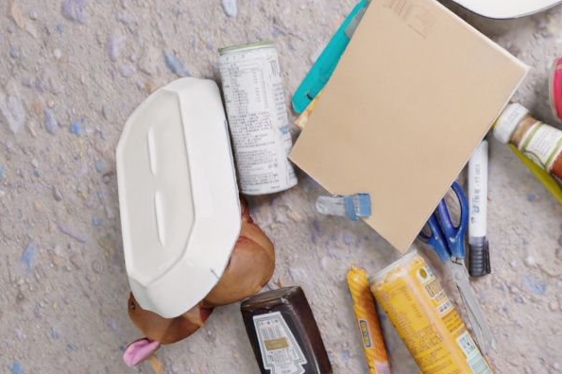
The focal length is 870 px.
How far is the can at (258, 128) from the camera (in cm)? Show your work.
Opposite edges: (244, 45), (270, 194)
Actual size across the line of sight ≈ 14.9 cm
Apparent size = √((270 - 244)² + (194 - 45)²) = 151 px
Depth = focal length × actual size / apparent size = 870 × 14.9 / 151 = 85.8 cm
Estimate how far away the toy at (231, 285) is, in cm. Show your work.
Opposite edges: (123, 360), (268, 237)
Actual size across the line of sight ≈ 20.1 cm
Apparent size = √((268 - 123)² + (360 - 237)²) = 190 px
Depth = focal length × actual size / apparent size = 870 × 20.1 / 190 = 92.0 cm
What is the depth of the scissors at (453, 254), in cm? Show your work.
Opposite edges: (452, 183), (488, 353)
Actual size across the line of sight ≈ 16.0 cm
Apparent size = √((488 - 452)² + (353 - 183)²) = 174 px
Depth = focal length × actual size / apparent size = 870 × 16.0 / 174 = 80.0 cm
